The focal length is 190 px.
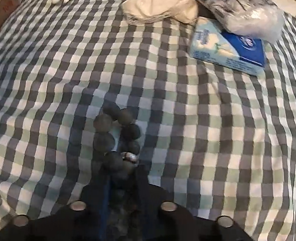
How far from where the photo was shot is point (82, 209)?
0.233ft

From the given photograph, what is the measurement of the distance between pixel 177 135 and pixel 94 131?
0.199 ft

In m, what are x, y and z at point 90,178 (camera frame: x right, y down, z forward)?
(-0.038, 0.040, 0.120)

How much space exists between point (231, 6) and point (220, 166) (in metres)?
0.149

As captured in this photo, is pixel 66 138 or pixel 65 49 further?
pixel 65 49

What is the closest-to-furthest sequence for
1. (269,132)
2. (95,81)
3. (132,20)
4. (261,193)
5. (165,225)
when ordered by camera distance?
(165,225) < (261,193) < (269,132) < (95,81) < (132,20)

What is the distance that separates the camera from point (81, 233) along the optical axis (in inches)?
2.44

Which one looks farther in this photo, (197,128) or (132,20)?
(132,20)

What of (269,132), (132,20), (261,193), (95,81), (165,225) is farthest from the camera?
(132,20)

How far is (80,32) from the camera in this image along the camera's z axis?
0.185 m

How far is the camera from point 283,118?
13.9 cm

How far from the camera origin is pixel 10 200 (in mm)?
104

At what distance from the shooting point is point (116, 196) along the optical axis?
0.102 metres

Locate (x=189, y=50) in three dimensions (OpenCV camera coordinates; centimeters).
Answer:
(4.1, -6.7, 17.1)

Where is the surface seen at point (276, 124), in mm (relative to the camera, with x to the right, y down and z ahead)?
(111, 3, 135)

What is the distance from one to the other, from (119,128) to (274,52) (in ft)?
0.639

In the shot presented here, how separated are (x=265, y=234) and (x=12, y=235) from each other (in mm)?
154

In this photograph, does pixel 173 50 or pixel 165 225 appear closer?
pixel 165 225

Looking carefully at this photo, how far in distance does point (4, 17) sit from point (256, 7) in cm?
35.1

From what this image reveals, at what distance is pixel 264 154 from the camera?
121 mm

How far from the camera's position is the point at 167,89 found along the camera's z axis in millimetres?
155

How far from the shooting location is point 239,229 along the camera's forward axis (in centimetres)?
6.4
